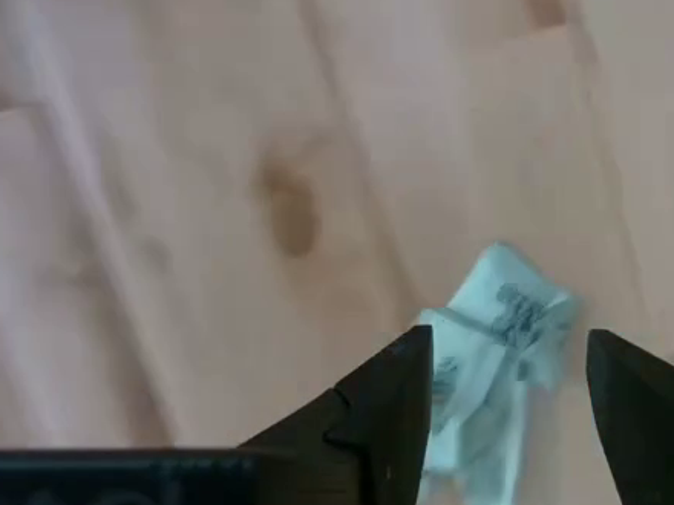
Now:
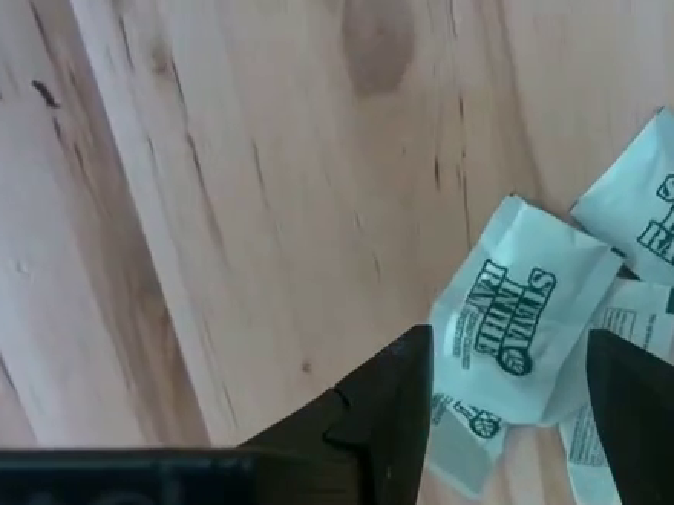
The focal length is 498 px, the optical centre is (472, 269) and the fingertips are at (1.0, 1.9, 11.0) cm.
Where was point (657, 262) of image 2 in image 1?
[504, 345]
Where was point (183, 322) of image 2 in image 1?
[174, 397]
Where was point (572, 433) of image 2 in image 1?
[471, 475]
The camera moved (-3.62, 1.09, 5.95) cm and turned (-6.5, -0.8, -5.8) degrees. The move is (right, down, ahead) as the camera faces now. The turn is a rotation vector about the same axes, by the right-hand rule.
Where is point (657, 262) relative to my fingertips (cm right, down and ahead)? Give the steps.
In image 1: (504, 345)
Lens distortion: small
Without the rotation = (504, 345) rotated by (6.5, 0.8, 5.8) degrees = (506, 291)
Parallax in x = 506 - 657 = -151 px
Pixels from centre = 506 - 472 = 34 px
Depth = (focal length * move right - pixels from centre * move ahead) / parallax = (498 * (-3.62) - 34 * 5.95) / (-151) = (-1802.76 - 202.3) / (-151) = -2005.06 / (-151) = 13.3 cm
Right of the camera = (x - centre x) * depth / focal length = (657 - 472) * 13.3 / 498 = 4.9 cm
Down from the camera = (y - centre y) * depth / focal length = (262 - 269) * 13.3 / 498 = -0.2 cm
From the fingertips = (right, down, depth) - fingertips = (4.9, -0.2, 13.3) - (1.0, 1.9, 11.0) = (3.9, -2.1, 2.3) cm
Between the fingers? no
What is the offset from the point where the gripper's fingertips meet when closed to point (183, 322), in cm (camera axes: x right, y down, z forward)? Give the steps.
In image 1: (174, 397)
Lens distortion: too large to triangulate
Depth by eye ≈ 13.2 cm
Right of the camera = (x - centre x) * depth / focal length = (183 - 472) * 13.2 / 498 = -7.7 cm
Down from the camera = (y - centre y) * depth / focal length = (322 - 269) * 13.2 / 498 = 1.4 cm
From the fingertips = (right, down, depth) - fingertips = (-7.7, 1.4, 13.2) - (1.0, 1.9, 11.0) = (-8.7, -0.5, 2.2) cm
Between the fingers? no
